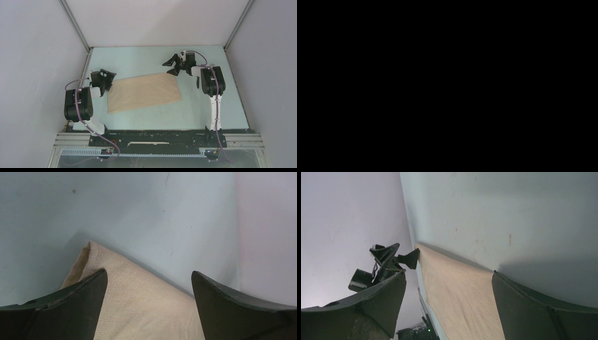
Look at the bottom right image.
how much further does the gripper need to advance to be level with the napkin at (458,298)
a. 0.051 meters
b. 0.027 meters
b. 0.027 meters
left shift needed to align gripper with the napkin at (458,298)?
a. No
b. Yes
a. No
